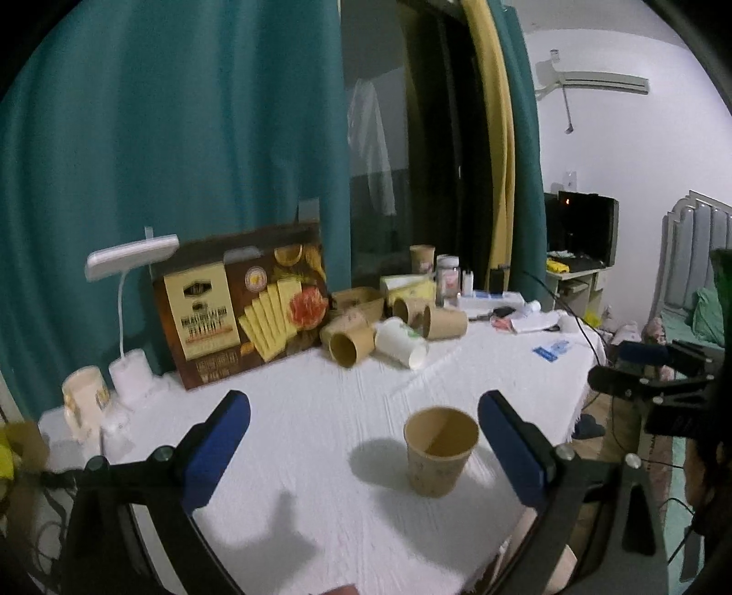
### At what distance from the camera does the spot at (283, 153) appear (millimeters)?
524

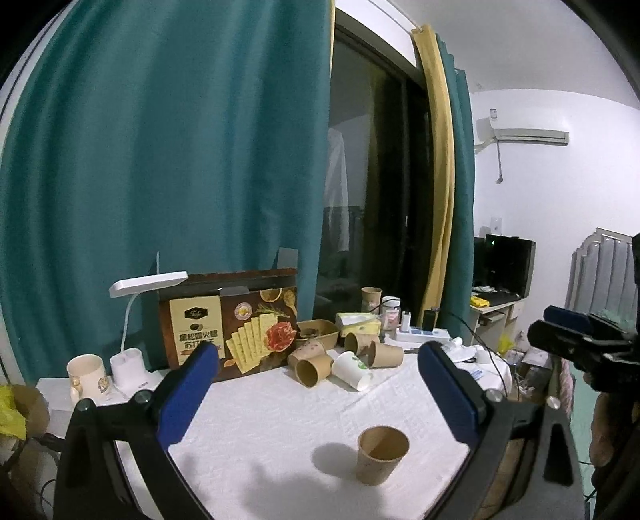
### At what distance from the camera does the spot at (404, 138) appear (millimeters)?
1186

